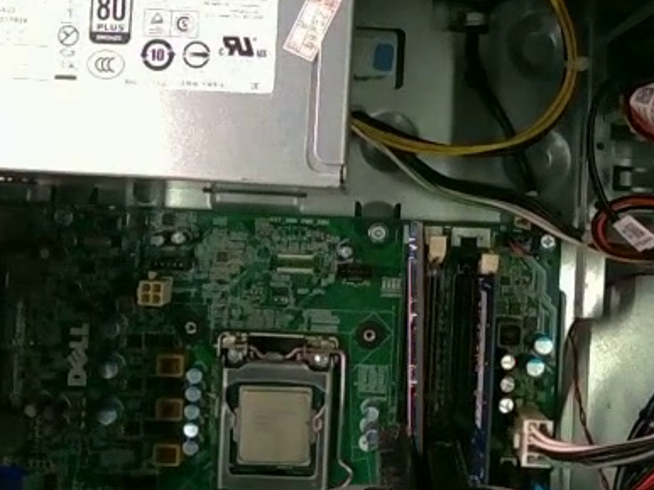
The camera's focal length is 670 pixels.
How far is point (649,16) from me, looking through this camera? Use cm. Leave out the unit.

23.8

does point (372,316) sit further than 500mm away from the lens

no

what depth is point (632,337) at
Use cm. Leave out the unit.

29.8

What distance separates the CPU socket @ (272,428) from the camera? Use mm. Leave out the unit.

286

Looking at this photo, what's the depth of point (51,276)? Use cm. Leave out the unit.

29.1

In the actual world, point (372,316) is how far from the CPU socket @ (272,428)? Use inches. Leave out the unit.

2.4

